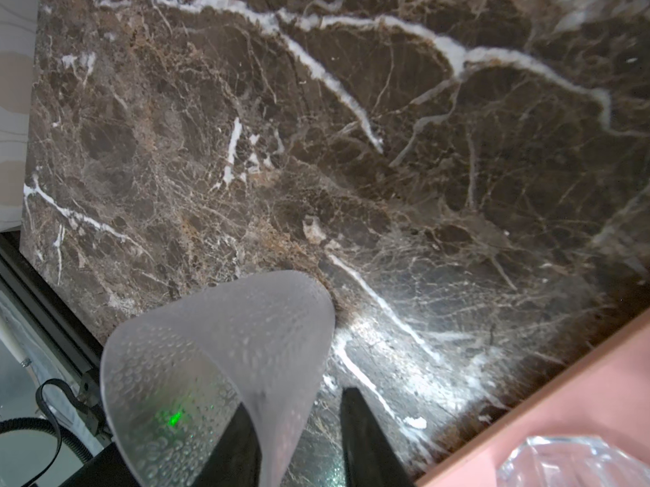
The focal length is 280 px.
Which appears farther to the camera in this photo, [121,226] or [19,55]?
[19,55]

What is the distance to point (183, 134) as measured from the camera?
0.187 m

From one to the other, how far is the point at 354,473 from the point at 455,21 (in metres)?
0.161

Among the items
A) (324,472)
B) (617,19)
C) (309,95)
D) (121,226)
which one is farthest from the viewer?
(121,226)

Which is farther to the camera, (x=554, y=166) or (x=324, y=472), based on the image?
(x=324, y=472)

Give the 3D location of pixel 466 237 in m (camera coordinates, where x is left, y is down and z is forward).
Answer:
(-0.067, -0.003, 0.141)

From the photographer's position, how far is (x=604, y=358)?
0.123 m

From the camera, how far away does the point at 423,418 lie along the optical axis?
165mm

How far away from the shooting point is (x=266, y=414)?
8.1cm

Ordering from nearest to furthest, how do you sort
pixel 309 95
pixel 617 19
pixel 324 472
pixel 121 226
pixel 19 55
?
pixel 617 19 < pixel 309 95 < pixel 324 472 < pixel 121 226 < pixel 19 55

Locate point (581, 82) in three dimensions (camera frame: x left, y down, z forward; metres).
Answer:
(-0.098, -0.059, 0.117)

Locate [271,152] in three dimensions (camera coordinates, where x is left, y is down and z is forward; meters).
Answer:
(0.033, -0.051, 0.167)

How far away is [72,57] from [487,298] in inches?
13.17

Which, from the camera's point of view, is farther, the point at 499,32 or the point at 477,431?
the point at 477,431

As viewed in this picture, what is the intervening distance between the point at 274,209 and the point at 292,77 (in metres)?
0.070

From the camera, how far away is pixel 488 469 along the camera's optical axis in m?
0.153

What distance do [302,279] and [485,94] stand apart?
11.9 centimetres

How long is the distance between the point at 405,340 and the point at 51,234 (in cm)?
35.0

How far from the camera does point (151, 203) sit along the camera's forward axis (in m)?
0.210

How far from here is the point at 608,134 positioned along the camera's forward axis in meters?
0.118

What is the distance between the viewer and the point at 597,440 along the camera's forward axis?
0.441ft

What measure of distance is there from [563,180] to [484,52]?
0.197 ft

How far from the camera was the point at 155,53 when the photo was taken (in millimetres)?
183
